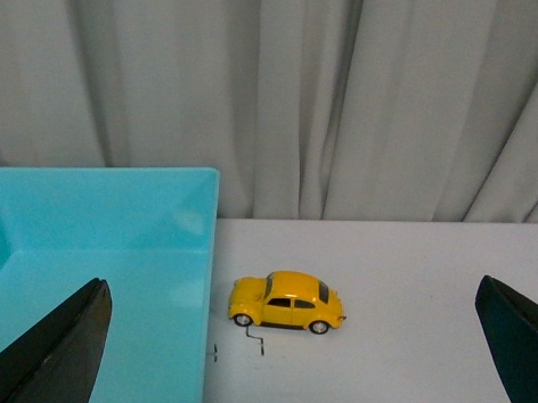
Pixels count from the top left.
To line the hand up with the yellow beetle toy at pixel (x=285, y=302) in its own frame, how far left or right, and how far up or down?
You'd move 26 millimetres to the right and 214 millimetres down.
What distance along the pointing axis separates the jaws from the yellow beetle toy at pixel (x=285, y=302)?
214 millimetres or so.
